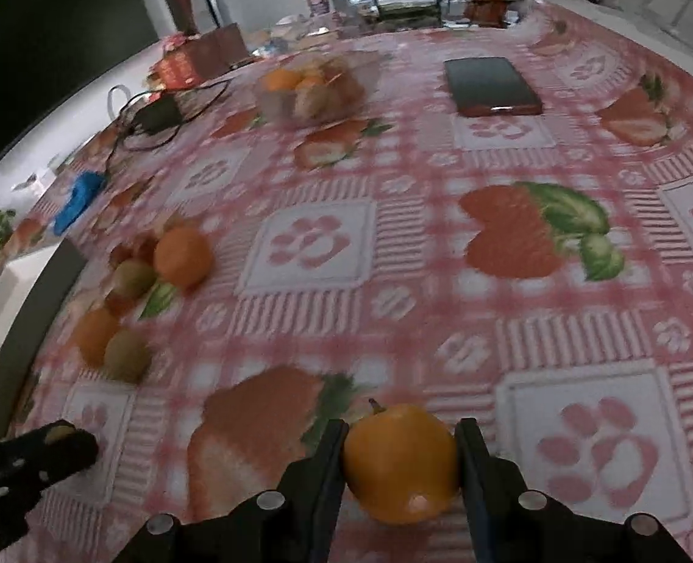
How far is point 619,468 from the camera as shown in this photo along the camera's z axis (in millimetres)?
92

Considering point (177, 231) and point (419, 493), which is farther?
point (177, 231)

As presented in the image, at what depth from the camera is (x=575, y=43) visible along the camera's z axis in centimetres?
32.7

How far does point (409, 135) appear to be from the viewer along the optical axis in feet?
0.896

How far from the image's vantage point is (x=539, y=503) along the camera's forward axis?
2.31 inches

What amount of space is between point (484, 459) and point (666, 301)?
12.8 cm

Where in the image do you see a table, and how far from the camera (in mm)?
(520, 294), 154 mm

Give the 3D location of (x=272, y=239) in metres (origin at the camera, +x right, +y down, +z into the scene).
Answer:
(-0.044, -0.025, 0.222)

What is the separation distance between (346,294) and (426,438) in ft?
0.322

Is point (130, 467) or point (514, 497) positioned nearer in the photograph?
point (514, 497)

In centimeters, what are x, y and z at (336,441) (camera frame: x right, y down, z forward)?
(-0.3, 4.3, 9.5)

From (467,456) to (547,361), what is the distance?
6.8 cm

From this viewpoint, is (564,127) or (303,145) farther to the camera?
(303,145)

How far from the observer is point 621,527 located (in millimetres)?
50

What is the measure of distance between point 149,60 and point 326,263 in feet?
10.248

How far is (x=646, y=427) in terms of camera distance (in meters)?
0.097

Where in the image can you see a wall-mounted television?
(33, 43)

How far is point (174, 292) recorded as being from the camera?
22.0 cm

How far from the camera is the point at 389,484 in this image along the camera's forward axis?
0.083 metres
